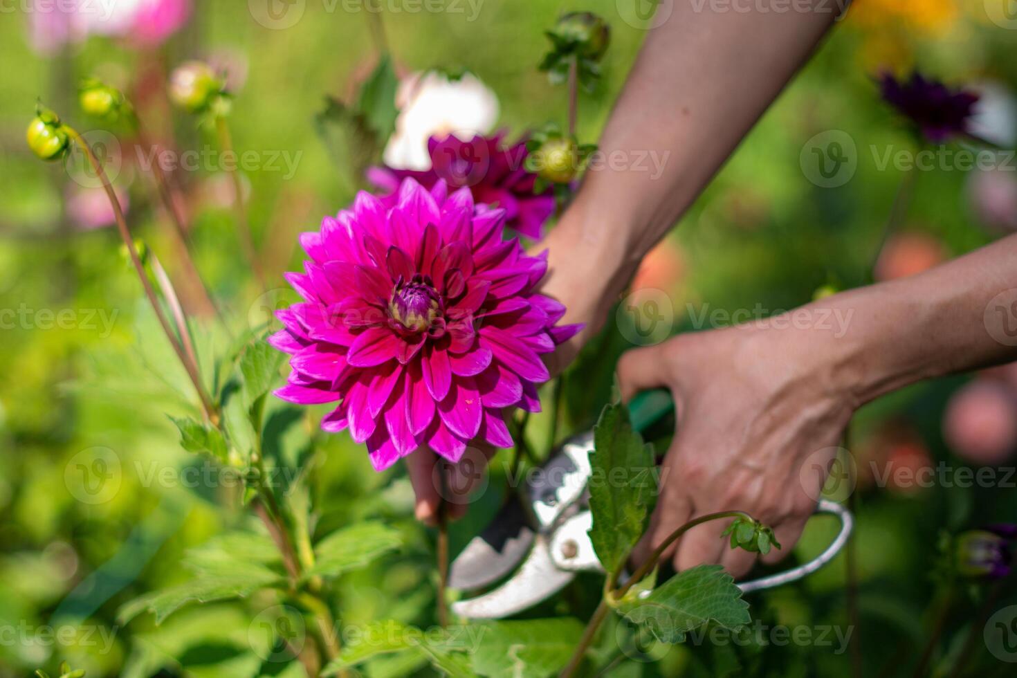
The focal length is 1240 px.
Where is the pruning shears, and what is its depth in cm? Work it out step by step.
Location: (564, 533)
Edges: (452, 563), (848, 511)
Apparent span = √((848 − 452)² + (563 − 511)²) = 399 px
True span ≈ 19.9 cm
Distance = focal length × true span / apparent span = 1240 × 19.9 / 399 = 61.8 cm
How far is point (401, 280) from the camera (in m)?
0.531
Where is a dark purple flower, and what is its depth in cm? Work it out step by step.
Location: (481, 179)
Edges: (371, 169), (552, 197)
Apparent span = √((552 − 371)² + (197 − 169)²) = 183 px
True span ≈ 9.2 cm
Distance = focal length × true span / apparent span = 1240 × 9.2 / 183 = 62.3 cm
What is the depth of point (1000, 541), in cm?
62.9
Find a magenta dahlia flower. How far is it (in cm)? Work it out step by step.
Location: (418, 322)
Edges: (272, 337), (573, 325)
Apparent span = √((573 − 272)² + (337 − 325)²) = 301 px
True span ≈ 12.9 cm
Distance = focal length × true span / apparent span = 1240 × 12.9 / 301 = 53.1 cm
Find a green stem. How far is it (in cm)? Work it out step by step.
Location: (144, 277)
Edges: (65, 125), (216, 424)
Apparent span = √((216 − 65)² + (424 − 125)²) = 335 px
True span ≈ 15.5 cm
Distance = focal length × true span / apparent span = 1240 × 15.5 / 335 = 57.4 cm
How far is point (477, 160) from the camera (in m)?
0.620
